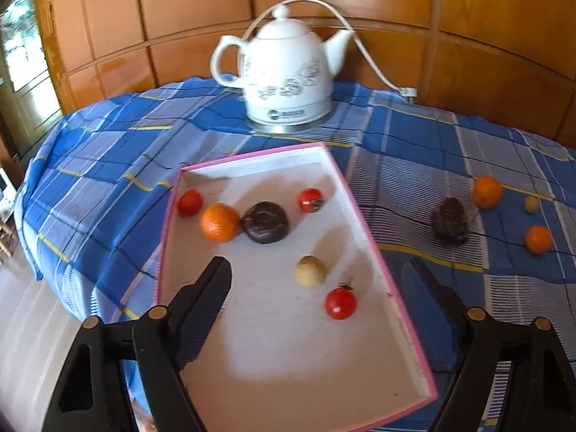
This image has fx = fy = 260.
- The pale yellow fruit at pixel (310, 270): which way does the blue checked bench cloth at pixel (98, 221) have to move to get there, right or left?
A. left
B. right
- B
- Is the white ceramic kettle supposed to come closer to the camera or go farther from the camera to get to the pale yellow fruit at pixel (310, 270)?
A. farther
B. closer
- B
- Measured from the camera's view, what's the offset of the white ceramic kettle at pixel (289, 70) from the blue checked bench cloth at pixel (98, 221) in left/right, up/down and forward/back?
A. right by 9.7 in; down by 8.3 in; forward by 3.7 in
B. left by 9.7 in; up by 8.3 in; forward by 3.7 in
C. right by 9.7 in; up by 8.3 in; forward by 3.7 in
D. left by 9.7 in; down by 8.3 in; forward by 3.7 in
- C
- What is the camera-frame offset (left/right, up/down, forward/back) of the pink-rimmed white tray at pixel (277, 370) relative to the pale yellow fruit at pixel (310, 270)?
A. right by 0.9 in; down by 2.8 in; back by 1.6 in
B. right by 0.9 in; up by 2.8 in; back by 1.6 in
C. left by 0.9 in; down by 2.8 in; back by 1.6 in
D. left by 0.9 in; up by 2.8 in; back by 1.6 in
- C
